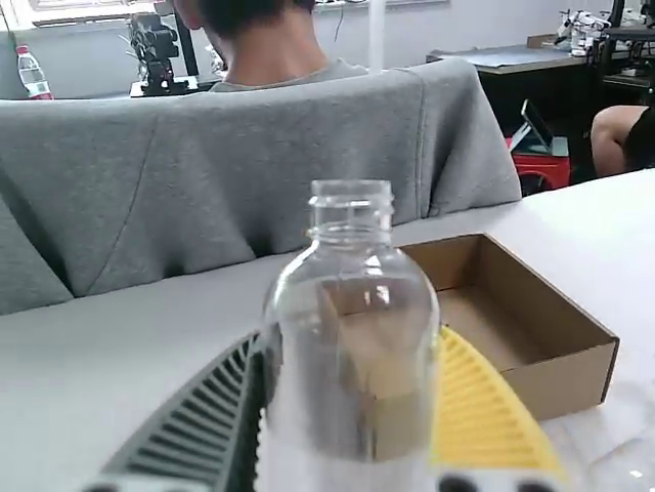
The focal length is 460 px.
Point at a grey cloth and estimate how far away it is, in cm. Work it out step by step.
Location: (148, 190)
Edges: (11, 202), (510, 156)
Size in pixels = √((510 − 11)² + (202 − 156)²) = 501 px
True size ≈ 49.7 cm
Depth = focal length × true size ÷ size in pixels = 460 × 49.7 ÷ 501 = 45.6 cm
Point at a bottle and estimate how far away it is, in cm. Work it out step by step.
Location: (351, 310)
Edges: (262, 336), (435, 336)
Size in pixels = 435 − 262 = 173 px
True size ≈ 4.2 cm
Depth = focal length × true size ÷ size in pixels = 460 × 4.2 ÷ 173 = 11.2 cm
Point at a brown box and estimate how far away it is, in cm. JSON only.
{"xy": [498, 296], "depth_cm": 38.9}
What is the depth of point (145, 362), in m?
0.368
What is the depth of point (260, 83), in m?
0.493
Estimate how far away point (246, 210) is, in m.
0.458
